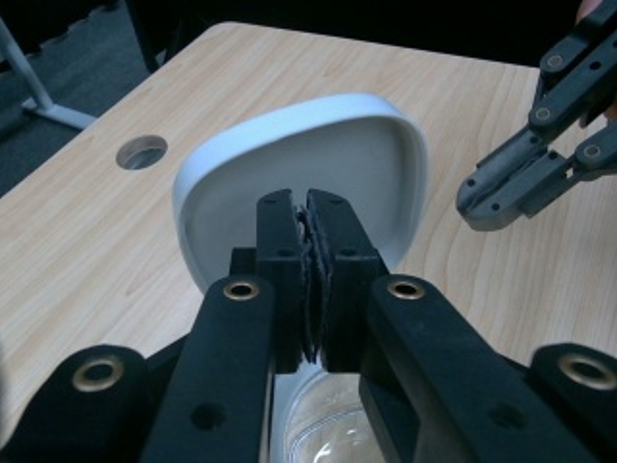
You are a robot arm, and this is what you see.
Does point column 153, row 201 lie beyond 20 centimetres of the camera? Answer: yep
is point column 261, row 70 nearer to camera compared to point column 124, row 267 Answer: nope
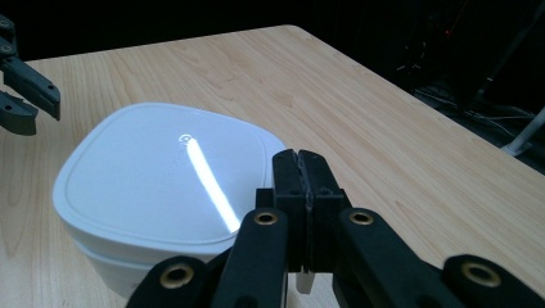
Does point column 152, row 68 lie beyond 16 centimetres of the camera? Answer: yep
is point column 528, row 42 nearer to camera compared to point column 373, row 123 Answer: nope
